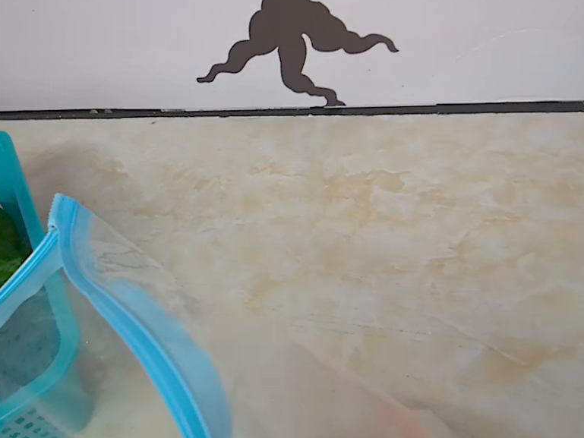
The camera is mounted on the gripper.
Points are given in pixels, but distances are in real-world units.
- How far is the spot at [287, 225] located from the spot at [519, 227]?
- That's roughly 7.8 inches.
- How far is the spot at [253, 250] located from the spot at [203, 115]?
- That's roughly 10.7 inches.
- How far is the spot at [389, 319] located from the spot at [408, 368]?
- That's roughly 1.6 inches.
- How much distance separates the camera from the spot at [389, 319]?
- The camera is 16.5 inches from the spot at [389, 319].
